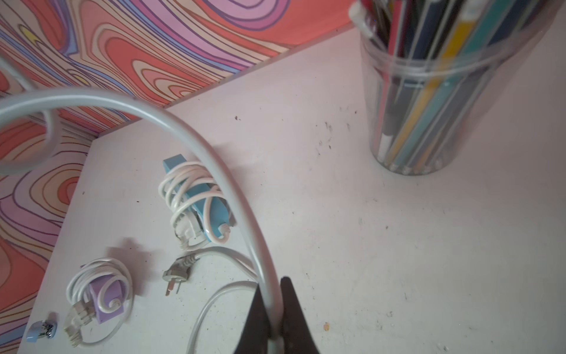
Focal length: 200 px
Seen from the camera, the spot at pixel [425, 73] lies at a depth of 10.8 cm.
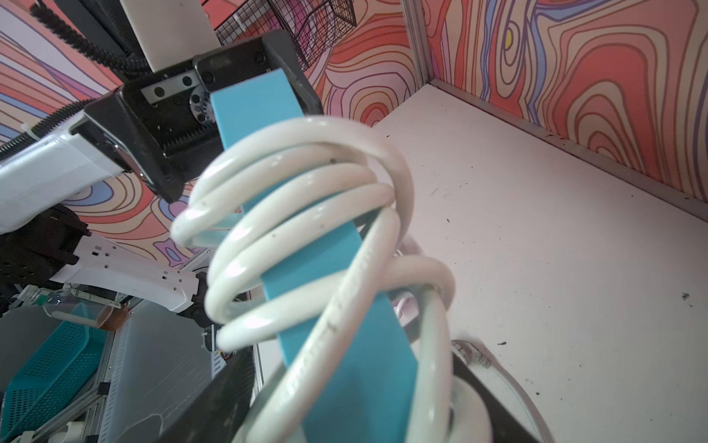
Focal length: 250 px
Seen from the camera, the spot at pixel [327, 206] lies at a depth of 7.1 cm.
